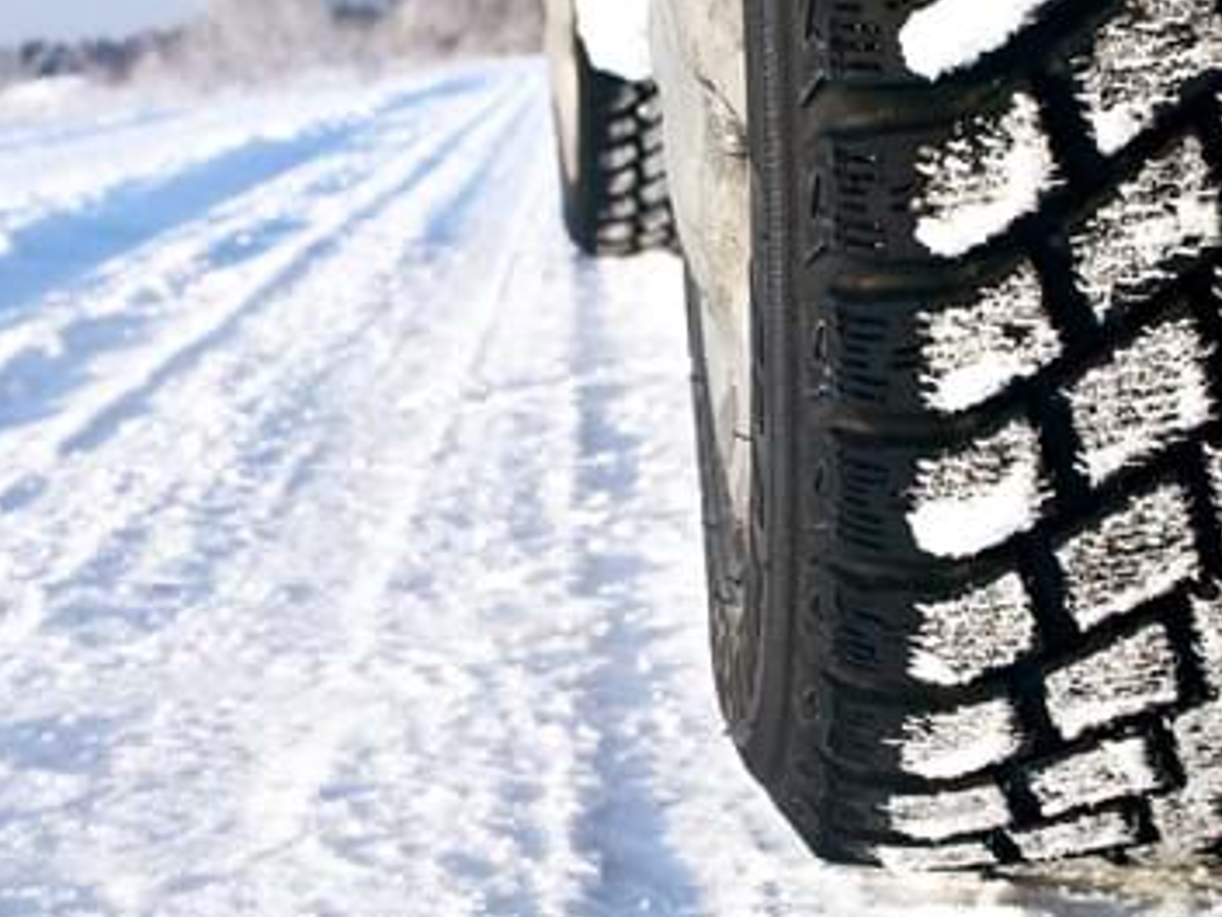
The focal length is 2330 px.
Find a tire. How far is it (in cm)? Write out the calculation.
Pixel: (609, 161)
Opposite edges: (578, 43), (626, 255)
Apparent size = √((626 − 578)² + (255 − 43)²) = 217 px
True size ≈ 42.0 cm
Depth = focal length × true size / apparent size = 2330 × 42.0 / 217 = 451.0 cm
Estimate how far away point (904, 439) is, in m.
1.461
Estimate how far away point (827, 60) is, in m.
1.425
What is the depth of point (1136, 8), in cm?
138.6
